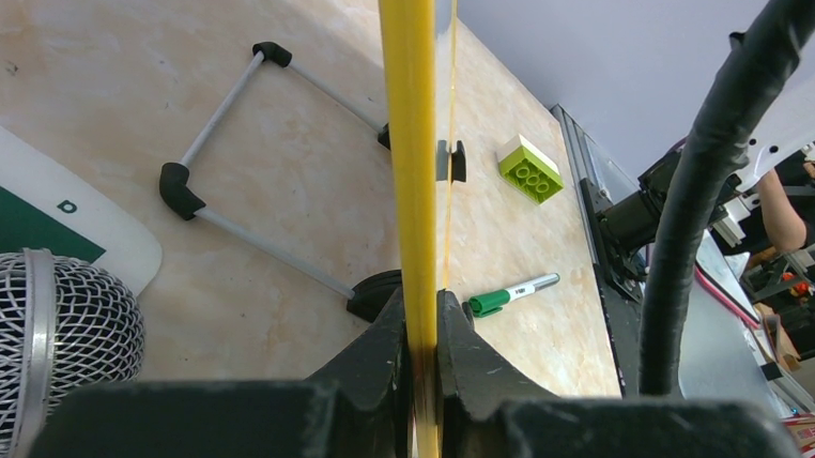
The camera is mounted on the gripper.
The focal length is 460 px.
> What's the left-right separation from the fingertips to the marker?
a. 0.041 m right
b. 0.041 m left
a
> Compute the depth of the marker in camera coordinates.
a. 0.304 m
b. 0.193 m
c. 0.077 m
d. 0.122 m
a
